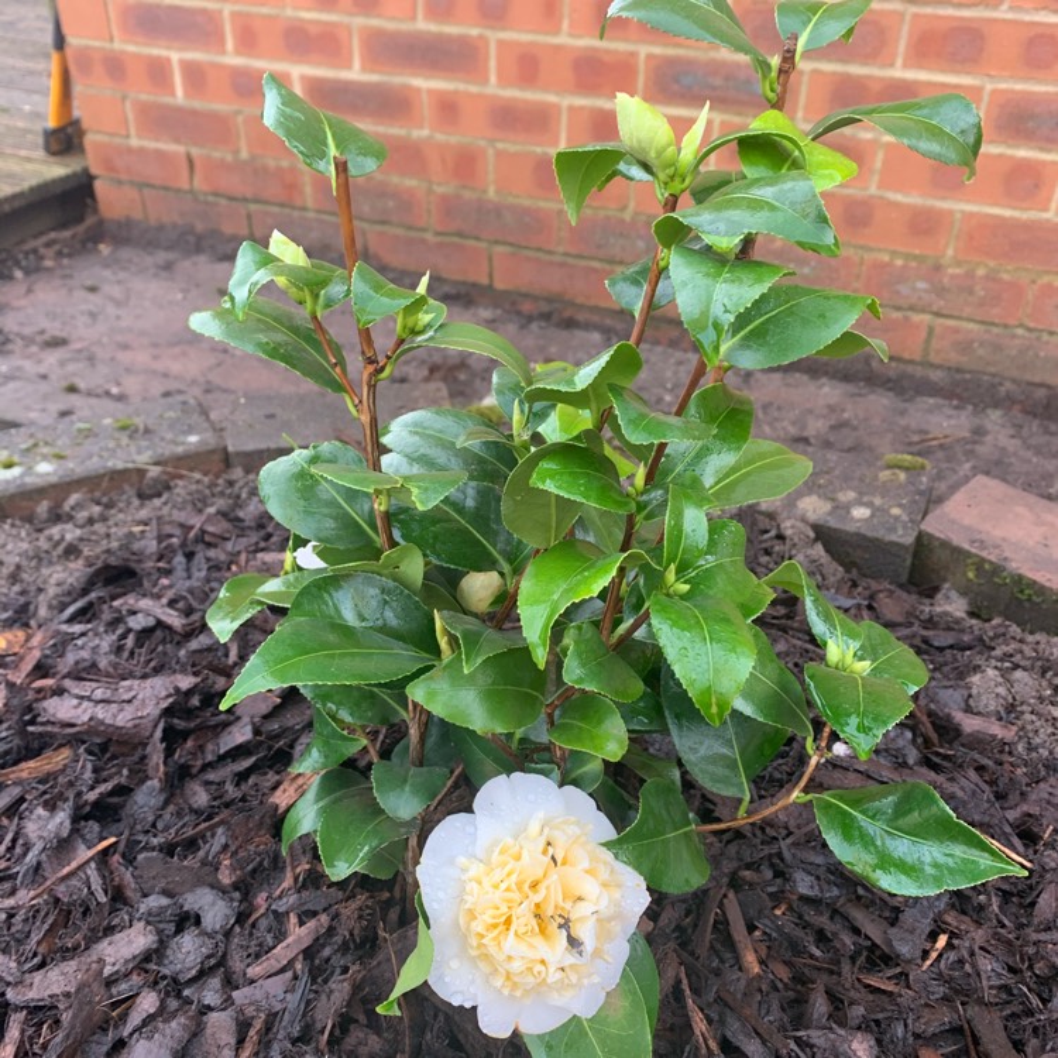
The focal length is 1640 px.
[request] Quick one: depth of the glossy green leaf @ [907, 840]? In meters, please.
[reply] 0.595 meters
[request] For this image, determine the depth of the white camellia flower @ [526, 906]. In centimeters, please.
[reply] 58.4 centimeters
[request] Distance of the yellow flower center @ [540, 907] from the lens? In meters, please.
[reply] 0.588 meters
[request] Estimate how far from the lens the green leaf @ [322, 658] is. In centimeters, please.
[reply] 59.6 centimeters
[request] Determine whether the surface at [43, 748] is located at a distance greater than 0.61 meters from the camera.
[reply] yes
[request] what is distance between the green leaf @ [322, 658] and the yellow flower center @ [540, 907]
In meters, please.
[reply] 0.119 meters
